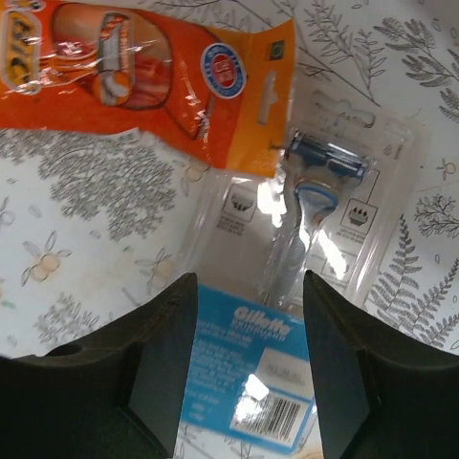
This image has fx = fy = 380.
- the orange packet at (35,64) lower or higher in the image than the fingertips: higher
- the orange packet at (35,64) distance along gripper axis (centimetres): 7
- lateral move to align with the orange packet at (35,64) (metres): left: 0.09
